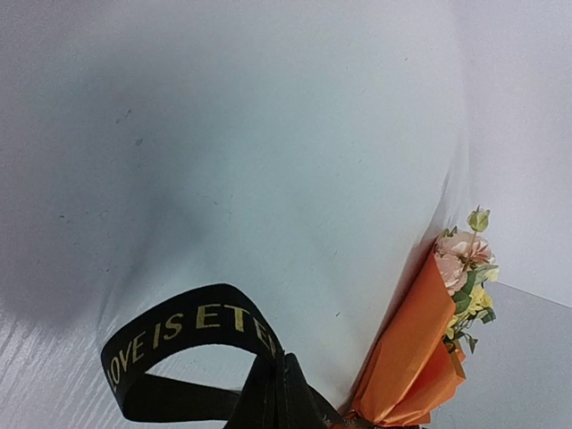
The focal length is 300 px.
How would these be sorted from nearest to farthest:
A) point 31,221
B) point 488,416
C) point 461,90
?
point 31,221
point 461,90
point 488,416

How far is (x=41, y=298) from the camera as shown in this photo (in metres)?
0.08

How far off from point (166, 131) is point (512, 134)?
554mm

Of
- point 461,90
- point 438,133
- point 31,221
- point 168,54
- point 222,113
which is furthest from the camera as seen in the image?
point 461,90

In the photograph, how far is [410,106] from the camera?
0.24 metres

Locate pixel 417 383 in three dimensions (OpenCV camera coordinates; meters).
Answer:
(0.167, 0.209, 0.297)

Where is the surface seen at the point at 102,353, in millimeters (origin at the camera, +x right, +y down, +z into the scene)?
(-70, 57, 98)

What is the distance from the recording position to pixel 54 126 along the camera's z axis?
0.08 m

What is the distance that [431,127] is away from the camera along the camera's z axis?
0.959 ft

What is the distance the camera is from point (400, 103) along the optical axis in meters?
0.23

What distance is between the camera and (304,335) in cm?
20.8

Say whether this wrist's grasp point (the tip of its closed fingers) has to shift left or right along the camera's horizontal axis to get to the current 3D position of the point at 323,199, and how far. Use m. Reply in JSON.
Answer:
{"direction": "right", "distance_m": 0.027}

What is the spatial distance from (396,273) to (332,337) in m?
0.11

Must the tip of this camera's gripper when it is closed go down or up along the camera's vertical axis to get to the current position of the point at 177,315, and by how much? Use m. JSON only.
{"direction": "up", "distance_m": 0.019}

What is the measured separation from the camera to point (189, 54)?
0.341 feet

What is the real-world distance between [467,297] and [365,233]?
0.713 ft

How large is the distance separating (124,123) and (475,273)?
0.39m

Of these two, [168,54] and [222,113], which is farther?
[222,113]

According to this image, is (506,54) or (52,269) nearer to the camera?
(52,269)

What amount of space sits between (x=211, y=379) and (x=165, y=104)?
0.14m

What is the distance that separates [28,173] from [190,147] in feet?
0.21

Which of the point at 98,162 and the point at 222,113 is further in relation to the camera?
the point at 222,113

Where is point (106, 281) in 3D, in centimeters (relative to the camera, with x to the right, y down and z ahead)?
(-6.6, 2.8, 10.2)

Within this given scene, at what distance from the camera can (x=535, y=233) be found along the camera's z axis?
1.791 ft

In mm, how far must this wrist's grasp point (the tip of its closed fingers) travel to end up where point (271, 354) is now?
15

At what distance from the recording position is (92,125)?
3.41 inches

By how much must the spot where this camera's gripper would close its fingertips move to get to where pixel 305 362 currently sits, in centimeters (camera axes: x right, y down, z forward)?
(2.1, 7.0, 12.7)
